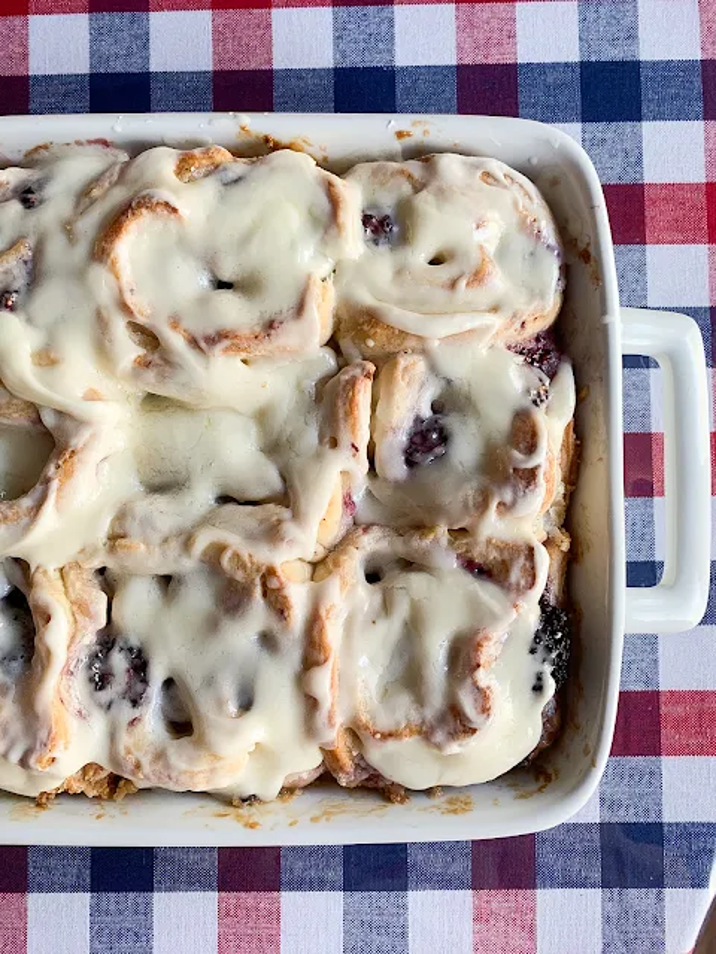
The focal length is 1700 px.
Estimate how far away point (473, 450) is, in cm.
52.9
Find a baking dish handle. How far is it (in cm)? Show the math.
Location: (677, 473)
Edge pixels: (671, 312), (677, 631)
Apparent size = sqrt((677 - 671)**2 + (631 - 312)**2) = 319 px
Physical size ~ 10.2 cm
Depth = focal length * physical size / apparent size = 1700 * 10.2 / 319 = 54.4 cm
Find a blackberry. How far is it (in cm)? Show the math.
Location: (552, 640)
Edge pixels: (545, 596), (557, 687)
Apparent size = sqrt((557 - 545)**2 + (687 - 596)**2) = 92 px
Physical size ~ 2.9 cm
Depth = focal length * physical size / apparent size = 1700 * 2.9 / 92 = 53.6 cm
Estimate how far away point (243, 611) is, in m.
0.52
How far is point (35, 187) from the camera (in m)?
0.53
